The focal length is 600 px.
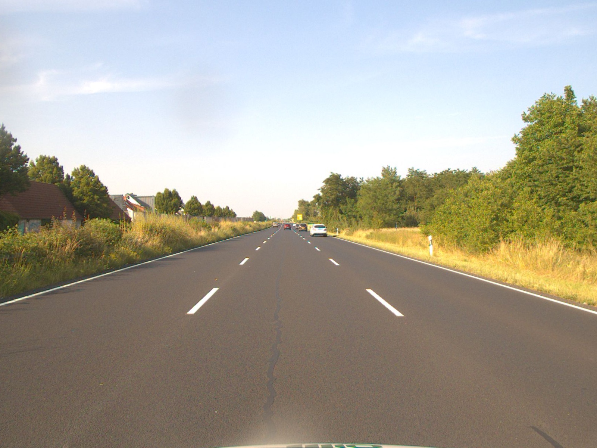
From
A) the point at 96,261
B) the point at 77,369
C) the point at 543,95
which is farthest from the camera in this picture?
the point at 543,95

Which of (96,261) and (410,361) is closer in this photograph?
(410,361)

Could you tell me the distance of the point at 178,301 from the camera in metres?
11.9

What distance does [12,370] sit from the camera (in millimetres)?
6250

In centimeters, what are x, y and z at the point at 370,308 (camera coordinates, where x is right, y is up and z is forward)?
(128, -145, 1078)

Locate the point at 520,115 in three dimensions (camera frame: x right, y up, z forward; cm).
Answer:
(1660, 771, 4483)

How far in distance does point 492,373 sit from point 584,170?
101ft

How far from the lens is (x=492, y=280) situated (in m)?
16.3

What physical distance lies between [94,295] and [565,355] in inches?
355

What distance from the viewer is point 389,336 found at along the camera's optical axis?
8136 millimetres

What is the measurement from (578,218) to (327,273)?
1757 centimetres

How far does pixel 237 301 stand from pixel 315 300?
1.57 m

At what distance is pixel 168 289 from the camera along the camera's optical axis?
44.5 feet

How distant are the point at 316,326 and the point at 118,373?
3.53m

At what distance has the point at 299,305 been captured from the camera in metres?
11.0

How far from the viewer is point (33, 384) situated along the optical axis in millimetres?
5754

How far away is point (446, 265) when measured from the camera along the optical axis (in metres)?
22.5

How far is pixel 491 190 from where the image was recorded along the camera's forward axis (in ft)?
115

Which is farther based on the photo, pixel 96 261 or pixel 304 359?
pixel 96 261

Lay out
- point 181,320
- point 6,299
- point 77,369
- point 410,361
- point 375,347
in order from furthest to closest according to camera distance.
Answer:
point 6,299 > point 181,320 > point 375,347 > point 410,361 > point 77,369

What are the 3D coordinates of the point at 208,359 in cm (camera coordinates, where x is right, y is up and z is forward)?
(-101, -145, 675)

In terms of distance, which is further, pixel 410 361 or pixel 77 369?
pixel 410 361

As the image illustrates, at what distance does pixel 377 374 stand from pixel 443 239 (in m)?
37.0
